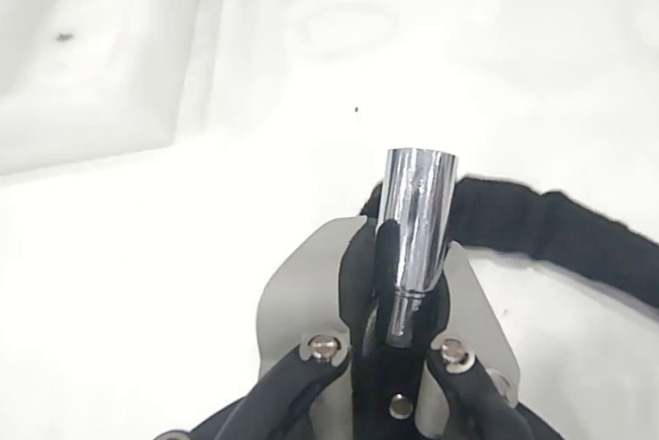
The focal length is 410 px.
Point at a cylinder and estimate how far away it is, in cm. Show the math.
Pixel: (420, 178)
Opposite edges: (399, 347), (422, 149)
Size in pixels = √((422 − 399)² + (347 − 149)²) = 199 px
Actual size ≈ 5.2 cm
Distance from the camera = focal length × actual size ÷ size in pixels = 410 × 5.2 ÷ 199 = 10.7 cm
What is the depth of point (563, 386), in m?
0.18
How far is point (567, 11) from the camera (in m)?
0.27
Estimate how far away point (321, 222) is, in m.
0.23
